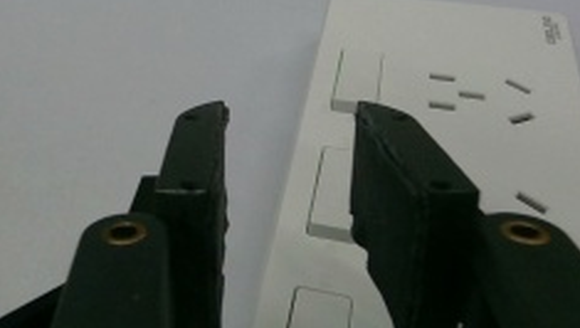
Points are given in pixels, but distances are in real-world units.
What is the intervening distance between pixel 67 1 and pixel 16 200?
111mm

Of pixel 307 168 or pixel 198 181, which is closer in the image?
pixel 198 181

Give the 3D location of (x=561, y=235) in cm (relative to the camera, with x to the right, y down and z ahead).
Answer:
(3.4, 0.9, 7.2)

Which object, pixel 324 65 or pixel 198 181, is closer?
pixel 198 181

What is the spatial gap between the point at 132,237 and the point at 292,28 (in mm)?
172

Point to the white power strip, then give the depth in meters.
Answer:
(494, 154), 0.158 meters

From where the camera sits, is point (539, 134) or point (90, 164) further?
point (90, 164)

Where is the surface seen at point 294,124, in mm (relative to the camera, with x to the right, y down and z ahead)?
(1, -15, 195)

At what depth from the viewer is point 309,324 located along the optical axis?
0.128m

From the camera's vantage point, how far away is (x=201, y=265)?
76 millimetres

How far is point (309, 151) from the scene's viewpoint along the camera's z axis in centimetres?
15.8

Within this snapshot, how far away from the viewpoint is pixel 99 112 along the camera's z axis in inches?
7.79

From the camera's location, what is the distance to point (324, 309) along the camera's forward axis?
0.130 metres

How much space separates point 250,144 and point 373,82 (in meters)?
0.048

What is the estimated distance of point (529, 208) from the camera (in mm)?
148

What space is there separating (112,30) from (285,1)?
0.257 feet

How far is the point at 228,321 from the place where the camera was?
0.153 m

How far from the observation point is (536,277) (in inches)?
2.54
